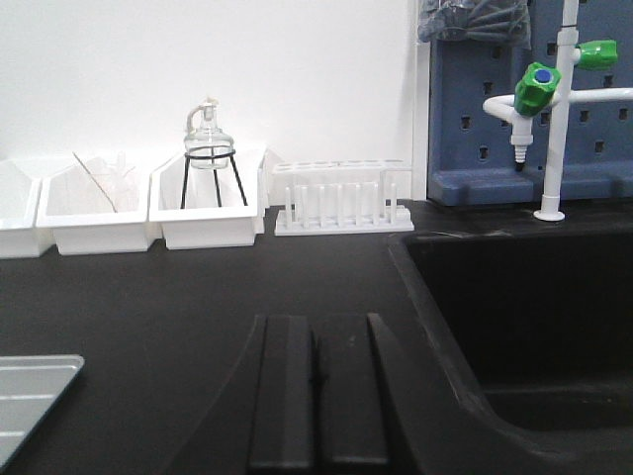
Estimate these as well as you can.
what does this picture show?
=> it shows a black lab-style bench with a dark sink, a white pipe with green knobs, some white bins and a white rack, with the dark fingers of a gripper in the foreground.
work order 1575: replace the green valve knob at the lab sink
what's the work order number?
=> work order 1575
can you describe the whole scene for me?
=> a black work surface fills most of the view, with a dark sink on the right and dark gripper fingers reaching in from the bottom. along the back there are white bins, a clear glass piece on a dark three-legged stand and a white slotted rack. behind the sink there's a blue panel with holes in it, some crumpled plastic on top, and a white pipe with green knobs in front.
Could you check if the point at (x=550, y=98) is closer to the camera than 300 millimeters?
=> no
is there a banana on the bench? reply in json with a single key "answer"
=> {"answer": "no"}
